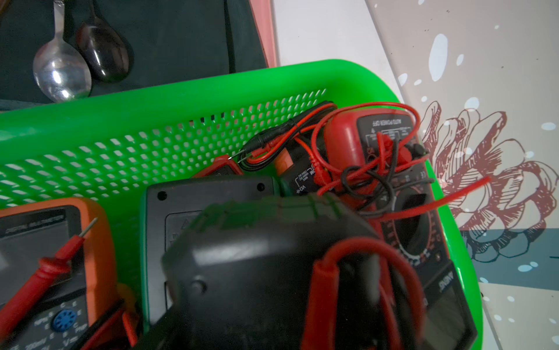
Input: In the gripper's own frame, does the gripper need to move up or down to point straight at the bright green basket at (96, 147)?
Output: up
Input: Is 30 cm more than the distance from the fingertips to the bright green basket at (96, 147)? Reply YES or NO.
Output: YES
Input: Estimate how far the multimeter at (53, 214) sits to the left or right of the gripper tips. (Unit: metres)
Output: left by 0.134 m
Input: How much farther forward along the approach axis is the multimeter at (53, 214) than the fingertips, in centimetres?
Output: 2.9 cm
